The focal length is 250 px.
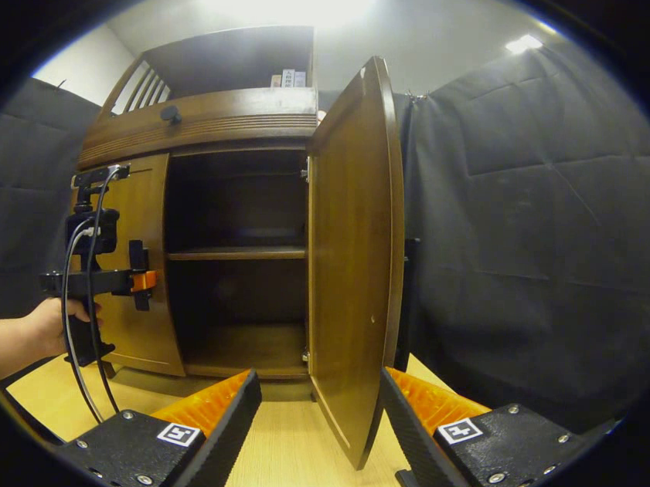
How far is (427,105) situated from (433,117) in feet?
0.397

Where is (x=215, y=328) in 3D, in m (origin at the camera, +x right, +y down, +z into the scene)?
(-0.340, 0.293, 0.669)

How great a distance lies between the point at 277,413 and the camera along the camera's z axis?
1.279 ft

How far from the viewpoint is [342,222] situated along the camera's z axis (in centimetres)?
26.1

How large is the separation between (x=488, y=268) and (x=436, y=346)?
0.395m

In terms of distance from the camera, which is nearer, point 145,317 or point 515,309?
point 145,317

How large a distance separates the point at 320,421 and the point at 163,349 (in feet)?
1.170

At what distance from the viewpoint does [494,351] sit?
1.894ft

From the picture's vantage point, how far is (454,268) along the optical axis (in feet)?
2.691

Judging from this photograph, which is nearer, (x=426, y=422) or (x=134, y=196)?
(x=426, y=422)

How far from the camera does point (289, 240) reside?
75.6cm

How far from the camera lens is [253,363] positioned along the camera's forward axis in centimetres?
45.9

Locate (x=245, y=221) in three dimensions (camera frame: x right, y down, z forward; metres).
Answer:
(-0.245, -0.079, 0.736)

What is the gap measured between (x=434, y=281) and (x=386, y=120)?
877mm

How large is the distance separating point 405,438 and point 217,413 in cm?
8.9

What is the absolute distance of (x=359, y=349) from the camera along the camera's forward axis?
207 mm

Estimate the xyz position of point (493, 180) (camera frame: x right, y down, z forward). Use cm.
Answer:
(58.2, -26.0, 69.2)

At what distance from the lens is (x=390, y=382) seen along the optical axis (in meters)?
0.118

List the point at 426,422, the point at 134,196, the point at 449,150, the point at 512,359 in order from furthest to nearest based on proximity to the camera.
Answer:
1. the point at 449,150
2. the point at 512,359
3. the point at 134,196
4. the point at 426,422

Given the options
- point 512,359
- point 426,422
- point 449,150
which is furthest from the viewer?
point 449,150

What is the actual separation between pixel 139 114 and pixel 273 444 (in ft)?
2.610

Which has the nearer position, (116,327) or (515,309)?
(116,327)

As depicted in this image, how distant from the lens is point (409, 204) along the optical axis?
110.1 centimetres
